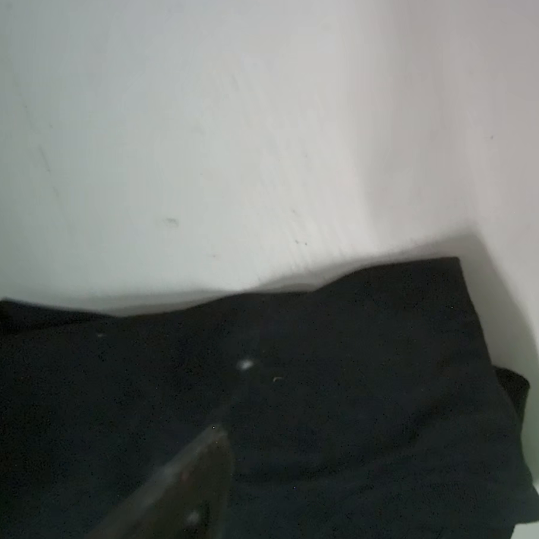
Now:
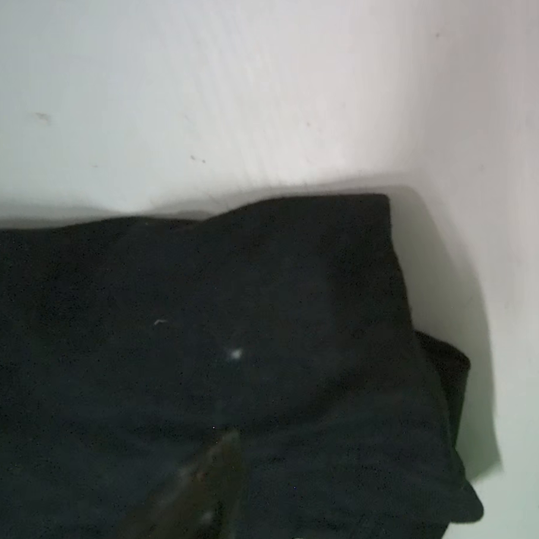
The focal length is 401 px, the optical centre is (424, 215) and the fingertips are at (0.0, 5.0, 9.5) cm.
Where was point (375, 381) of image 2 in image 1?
[458, 407]
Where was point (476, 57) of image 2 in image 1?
[519, 151]
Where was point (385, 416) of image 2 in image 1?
[466, 437]
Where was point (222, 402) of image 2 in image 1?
[323, 442]
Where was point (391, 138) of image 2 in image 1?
[457, 214]
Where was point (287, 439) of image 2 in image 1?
[378, 468]
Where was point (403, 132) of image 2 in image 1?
[466, 208]
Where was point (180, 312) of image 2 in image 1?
[293, 369]
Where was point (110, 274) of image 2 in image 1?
[232, 343]
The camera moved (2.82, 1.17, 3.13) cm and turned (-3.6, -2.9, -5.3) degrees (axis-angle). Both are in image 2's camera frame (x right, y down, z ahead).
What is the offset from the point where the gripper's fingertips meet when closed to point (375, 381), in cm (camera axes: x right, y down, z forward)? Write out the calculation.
Match in image 1: (458, 407)
Lens distortion: small
Without the rotation = (458, 407) rotated by (3.6, 2.9, 5.3) degrees = (461, 381)
Disparity in x = 461 - 375 = 86 px
Pixels from centre = 461 - 424 = 37 px
Depth = (focal length * move right - pixels from centre * move ahead) / disparity = (401 * 2.82 - 37 * 3.13) / 86 = (1130.82 - 115.81) / 86 = 1015.01 / 86 = 11.8 cm
Right of the camera ~ -1.4 cm
Down from the camera ~ 4.5 cm
From the fingertips = (right, down, depth) - fingertips = (-1.4, 4.5, 11.8) - (0.0, 5.0, 9.5) = (-1.4, -0.5, 2.3) cm
Between the fingers? no
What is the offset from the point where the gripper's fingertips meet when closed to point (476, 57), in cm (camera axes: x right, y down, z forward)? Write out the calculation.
Match in image 1: (519, 151)
Lens distortion: small
Without the rotation = (519, 151) rotated by (3.6, 2.9, 5.3) degrees = (549, 134)
Disparity in y = 134 - 57 = 77 px
Pixels from centre = 134 - 215 = -81 px
Depth = (focal length * move down - pixels from centre * move ahead) / disparity = (401 * 1.17 - (-81) * 3.13) / 77 = (469.17 - (-253.53)) / 77 = 722.7 / 77 = 9.4 cm
Right of the camera ~ 1.2 cm
Down from the camera ~ -3.5 cm
From the fingertips = (right, down, depth) - fingertips = (1.2, -3.5, 9.4) - (0.0, 5.0, 9.5) = (1.2, -8.5, -0.1) cm
Between the fingers? no
